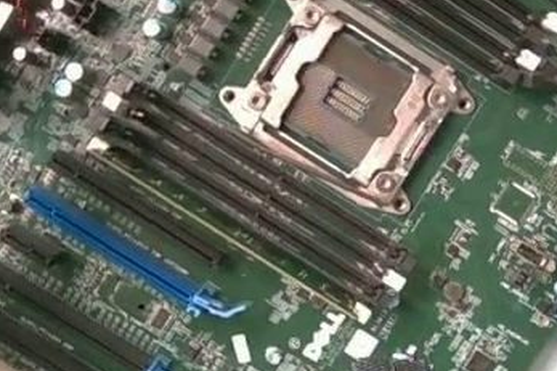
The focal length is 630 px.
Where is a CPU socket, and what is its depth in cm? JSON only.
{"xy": [344, 100], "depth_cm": 29.5}
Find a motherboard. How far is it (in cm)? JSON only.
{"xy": [276, 161], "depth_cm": 29.7}
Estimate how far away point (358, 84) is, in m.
0.294
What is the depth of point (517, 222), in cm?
30.1
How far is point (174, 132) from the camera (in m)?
0.291
